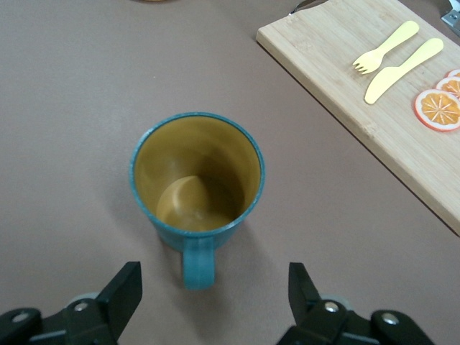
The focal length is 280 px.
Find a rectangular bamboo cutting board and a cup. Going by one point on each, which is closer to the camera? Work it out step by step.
Rectangular bamboo cutting board: at (317, 42), depth ≈ 35.6 cm
Cup: at (197, 169), depth ≈ 25.5 cm
Compare the depths: 25.5 < 35.6
Answer: cup
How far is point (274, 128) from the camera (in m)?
0.309
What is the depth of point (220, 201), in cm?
26.3
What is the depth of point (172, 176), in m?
0.252
